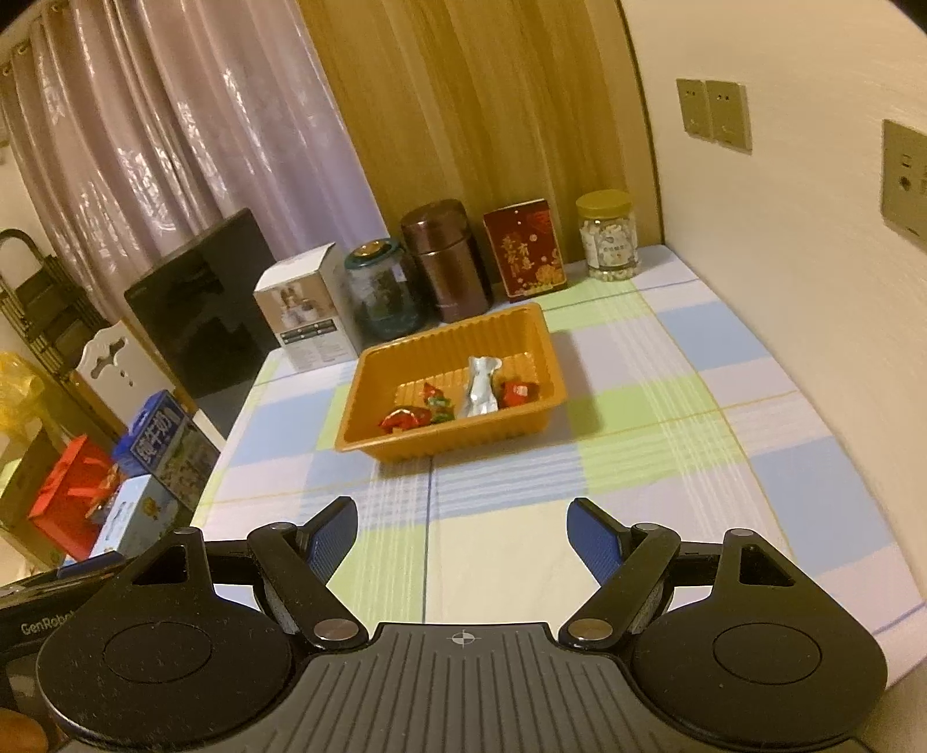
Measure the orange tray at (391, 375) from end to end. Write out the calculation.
Physical span ≈ 26.7 cm
Opposite edges: (343, 415), (557, 361)
Span in pixels = √((557 − 343)² + (415 − 361)²) = 221 px
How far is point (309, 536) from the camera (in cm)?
9.4
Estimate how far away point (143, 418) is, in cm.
84.9
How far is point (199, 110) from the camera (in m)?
1.124
